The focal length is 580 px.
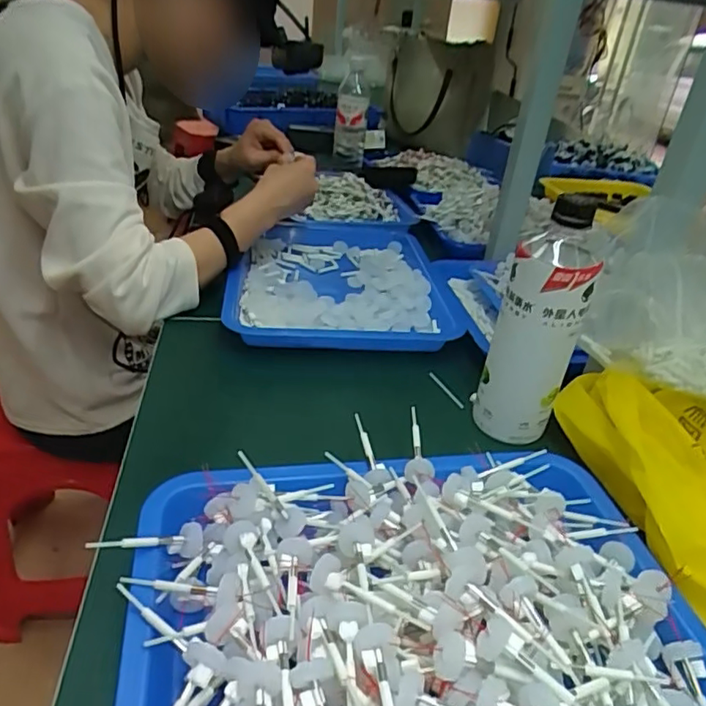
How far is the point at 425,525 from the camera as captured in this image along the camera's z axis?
14.36 inches

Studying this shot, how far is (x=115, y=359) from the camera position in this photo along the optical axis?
813 mm

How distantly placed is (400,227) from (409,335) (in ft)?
1.217

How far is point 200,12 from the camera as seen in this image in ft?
1.732

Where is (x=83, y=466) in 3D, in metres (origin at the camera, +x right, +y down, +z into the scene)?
(-0.408, 0.173, 0.875)

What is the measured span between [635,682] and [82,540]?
1262 millimetres

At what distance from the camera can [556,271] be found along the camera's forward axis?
1.417 ft

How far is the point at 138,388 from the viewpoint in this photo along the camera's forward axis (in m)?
0.812

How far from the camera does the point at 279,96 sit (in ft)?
5.163

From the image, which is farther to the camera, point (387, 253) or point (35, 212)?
point (387, 253)

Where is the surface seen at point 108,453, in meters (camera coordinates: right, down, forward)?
(-0.360, 0.148, 0.847)

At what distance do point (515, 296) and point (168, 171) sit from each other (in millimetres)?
708

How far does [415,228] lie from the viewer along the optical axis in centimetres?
93.0

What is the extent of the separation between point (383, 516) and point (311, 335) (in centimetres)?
25.4

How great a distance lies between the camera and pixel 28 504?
135.4 centimetres

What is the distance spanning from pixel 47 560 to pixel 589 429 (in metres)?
1.218

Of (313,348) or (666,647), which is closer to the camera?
(666,647)

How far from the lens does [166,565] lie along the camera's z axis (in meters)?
0.357

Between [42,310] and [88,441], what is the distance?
0.214m

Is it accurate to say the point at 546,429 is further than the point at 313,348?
No

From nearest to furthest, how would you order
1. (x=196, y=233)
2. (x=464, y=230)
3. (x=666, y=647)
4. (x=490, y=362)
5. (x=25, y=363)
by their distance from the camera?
(x=666, y=647), (x=490, y=362), (x=196, y=233), (x=25, y=363), (x=464, y=230)

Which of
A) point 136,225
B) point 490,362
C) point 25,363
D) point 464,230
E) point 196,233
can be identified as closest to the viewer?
point 490,362

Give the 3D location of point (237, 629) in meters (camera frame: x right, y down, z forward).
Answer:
(-0.060, 0.145, 0.302)
